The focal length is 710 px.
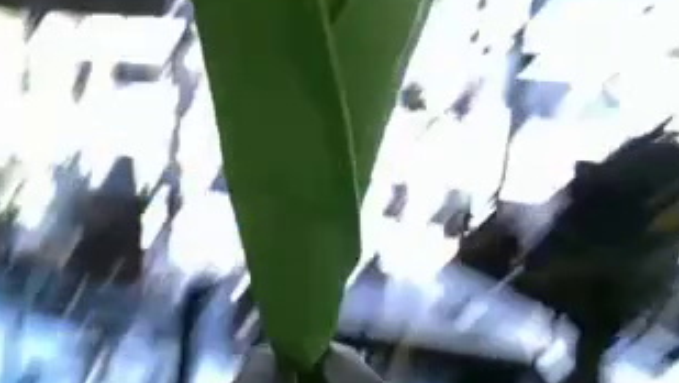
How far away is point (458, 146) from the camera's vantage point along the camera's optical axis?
129.10 inches

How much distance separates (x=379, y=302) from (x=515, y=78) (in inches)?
92.25

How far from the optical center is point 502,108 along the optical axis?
3.288m

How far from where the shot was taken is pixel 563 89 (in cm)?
330.2

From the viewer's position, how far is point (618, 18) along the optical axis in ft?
10.793

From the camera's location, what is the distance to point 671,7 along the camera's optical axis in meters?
3.274

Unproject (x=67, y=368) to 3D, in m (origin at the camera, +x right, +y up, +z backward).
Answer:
(-1.206, -0.781, -2.972)

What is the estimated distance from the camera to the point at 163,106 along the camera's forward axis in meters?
3.295

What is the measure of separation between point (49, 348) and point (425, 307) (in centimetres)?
236.8

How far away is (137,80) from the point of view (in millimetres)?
3289

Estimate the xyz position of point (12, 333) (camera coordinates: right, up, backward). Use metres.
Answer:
(-1.487, -0.641, -3.026)

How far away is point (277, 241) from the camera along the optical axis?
100 millimetres

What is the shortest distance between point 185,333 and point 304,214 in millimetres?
2282

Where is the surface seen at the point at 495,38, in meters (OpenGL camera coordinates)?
(0.663, 0.660, -3.296)

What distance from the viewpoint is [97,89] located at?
327.3 centimetres
